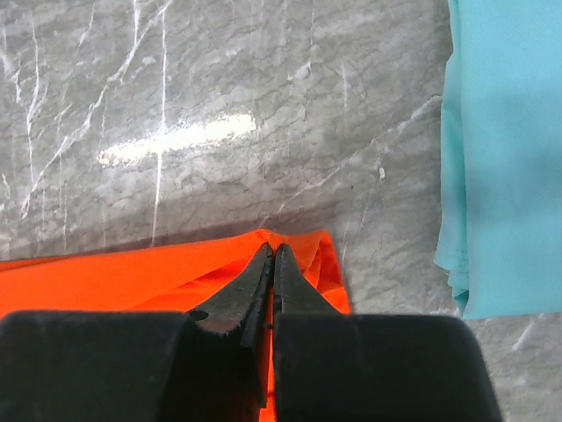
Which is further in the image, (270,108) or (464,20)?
(270,108)

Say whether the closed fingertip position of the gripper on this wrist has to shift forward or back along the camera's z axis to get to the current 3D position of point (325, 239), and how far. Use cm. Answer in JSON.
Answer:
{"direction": "forward", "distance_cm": 8.5}

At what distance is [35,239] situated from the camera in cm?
27.6

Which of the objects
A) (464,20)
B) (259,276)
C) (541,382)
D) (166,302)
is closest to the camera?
(259,276)

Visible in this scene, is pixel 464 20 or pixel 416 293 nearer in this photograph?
pixel 464 20

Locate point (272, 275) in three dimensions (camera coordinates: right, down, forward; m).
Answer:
(-0.005, 0.021, 0.109)

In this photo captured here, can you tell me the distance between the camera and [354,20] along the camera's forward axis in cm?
21.0

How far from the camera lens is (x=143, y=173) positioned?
0.25m

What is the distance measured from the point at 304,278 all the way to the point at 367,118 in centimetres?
15.0

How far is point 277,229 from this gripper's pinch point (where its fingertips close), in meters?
0.10

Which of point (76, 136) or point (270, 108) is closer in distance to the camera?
point (270, 108)

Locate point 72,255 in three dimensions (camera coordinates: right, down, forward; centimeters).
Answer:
(-17.3, 3.7, 27.4)

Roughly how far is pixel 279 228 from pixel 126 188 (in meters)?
0.12

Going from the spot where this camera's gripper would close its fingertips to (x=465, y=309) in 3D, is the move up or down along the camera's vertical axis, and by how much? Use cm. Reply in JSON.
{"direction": "down", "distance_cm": 4.3}

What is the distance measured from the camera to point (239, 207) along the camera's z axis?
24.6 centimetres

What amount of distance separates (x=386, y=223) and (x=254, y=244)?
10.0 cm

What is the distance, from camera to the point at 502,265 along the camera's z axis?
19.7cm

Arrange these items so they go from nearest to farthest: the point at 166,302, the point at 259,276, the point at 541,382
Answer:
the point at 259,276
the point at 166,302
the point at 541,382

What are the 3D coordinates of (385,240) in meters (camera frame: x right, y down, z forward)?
(0.067, 0.021, 0.236)

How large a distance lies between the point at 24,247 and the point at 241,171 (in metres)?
0.20

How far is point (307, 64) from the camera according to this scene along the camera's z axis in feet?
0.72

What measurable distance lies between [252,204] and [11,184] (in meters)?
0.20

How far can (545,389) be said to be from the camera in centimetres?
24.3

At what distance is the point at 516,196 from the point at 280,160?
0.466 feet

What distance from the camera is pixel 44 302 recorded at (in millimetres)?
233

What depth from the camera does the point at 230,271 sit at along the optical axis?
0.654 ft

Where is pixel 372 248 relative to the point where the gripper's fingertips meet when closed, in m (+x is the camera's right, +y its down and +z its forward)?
(0.064, 0.009, 0.090)
